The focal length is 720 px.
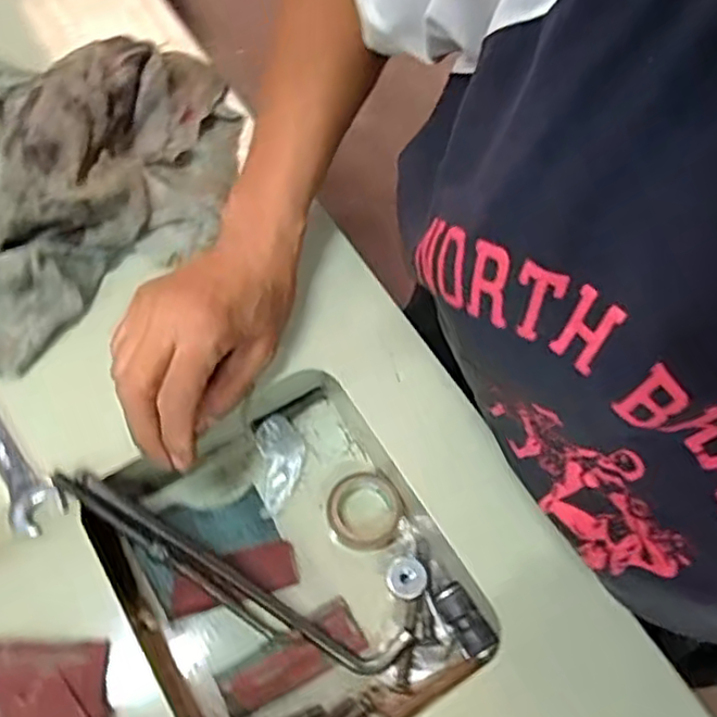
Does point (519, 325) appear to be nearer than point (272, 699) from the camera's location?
Yes

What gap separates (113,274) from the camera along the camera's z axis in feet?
1.453

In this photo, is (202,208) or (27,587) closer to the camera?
(27,587)

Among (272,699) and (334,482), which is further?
(334,482)

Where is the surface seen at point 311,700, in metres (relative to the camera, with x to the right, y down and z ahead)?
(-0.026, 0.188, 0.394)

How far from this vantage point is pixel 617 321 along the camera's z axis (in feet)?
0.833

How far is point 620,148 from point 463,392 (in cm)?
21.4

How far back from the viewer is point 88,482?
38.2 centimetres

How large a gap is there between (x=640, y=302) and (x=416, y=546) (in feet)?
0.781

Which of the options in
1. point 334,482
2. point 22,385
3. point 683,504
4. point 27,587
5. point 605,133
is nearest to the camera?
point 605,133

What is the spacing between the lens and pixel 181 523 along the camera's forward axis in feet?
1.414

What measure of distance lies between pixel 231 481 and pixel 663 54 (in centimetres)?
33.8

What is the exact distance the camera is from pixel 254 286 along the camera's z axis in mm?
391

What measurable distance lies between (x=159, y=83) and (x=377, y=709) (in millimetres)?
425

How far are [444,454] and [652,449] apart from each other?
5.90 inches

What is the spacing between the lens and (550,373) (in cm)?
28.7

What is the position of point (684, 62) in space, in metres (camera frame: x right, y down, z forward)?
(0.095, -0.086, 0.209)

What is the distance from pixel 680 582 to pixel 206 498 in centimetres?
27.0

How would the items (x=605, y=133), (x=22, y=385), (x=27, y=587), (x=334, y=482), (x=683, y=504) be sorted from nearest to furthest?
1. (x=605, y=133)
2. (x=683, y=504)
3. (x=27, y=587)
4. (x=22, y=385)
5. (x=334, y=482)

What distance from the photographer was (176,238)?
458 mm

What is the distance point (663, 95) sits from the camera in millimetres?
216

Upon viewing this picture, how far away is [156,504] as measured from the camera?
0.435 metres

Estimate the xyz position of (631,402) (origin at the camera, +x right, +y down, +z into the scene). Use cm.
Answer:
(9.9, 1.6, 25.9)
